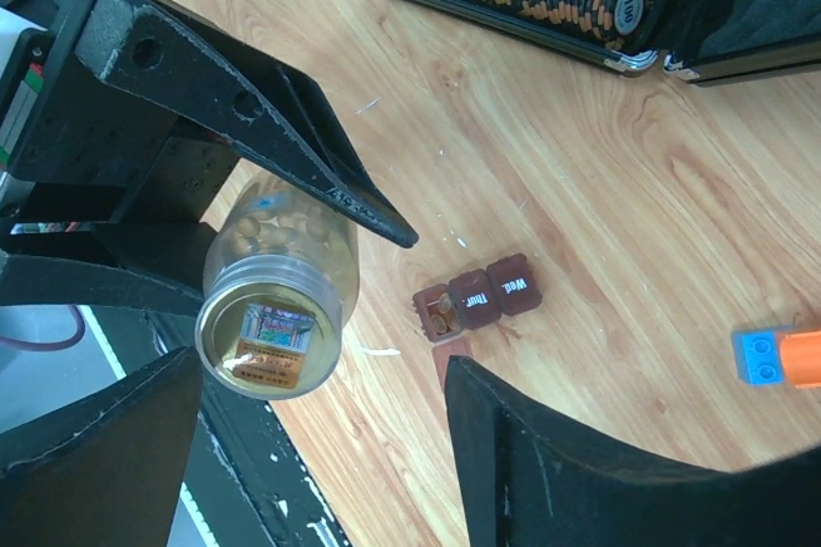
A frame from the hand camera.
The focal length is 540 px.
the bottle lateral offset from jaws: Left 1 cm
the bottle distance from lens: 15 cm
